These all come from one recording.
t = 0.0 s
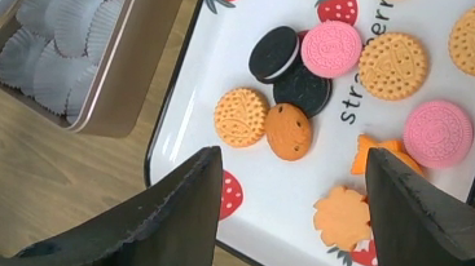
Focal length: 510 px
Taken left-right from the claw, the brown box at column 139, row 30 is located 5.2 in left.
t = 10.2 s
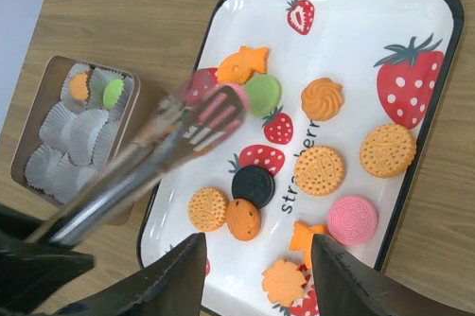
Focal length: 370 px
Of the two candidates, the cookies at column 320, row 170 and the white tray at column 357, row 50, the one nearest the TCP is the cookies.
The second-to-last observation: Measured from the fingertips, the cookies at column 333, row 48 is 8.9 in away.
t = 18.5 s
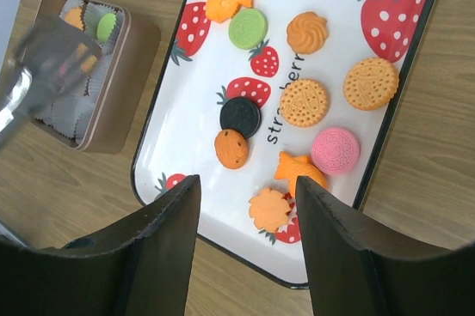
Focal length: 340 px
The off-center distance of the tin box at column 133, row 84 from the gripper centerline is 5.6 in left.
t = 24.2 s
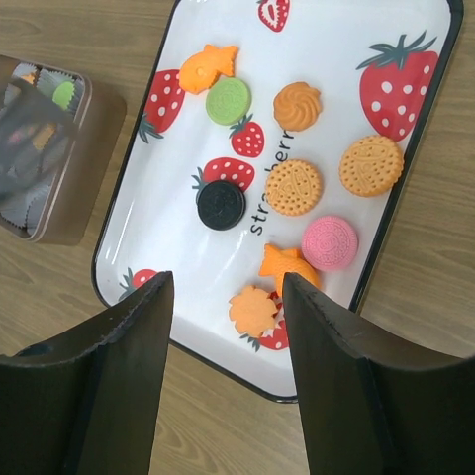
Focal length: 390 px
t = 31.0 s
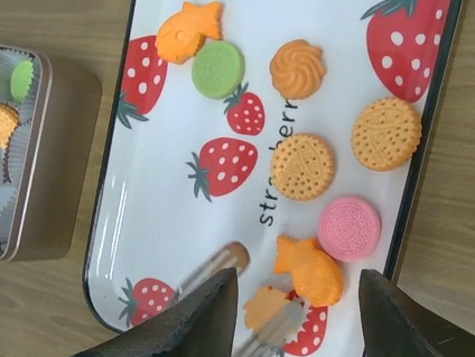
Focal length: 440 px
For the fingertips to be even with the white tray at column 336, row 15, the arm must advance 9.3 in.
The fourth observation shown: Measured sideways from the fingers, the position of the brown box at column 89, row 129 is 5.5 in left.
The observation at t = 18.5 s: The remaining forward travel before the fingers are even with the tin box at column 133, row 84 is 9.6 in.
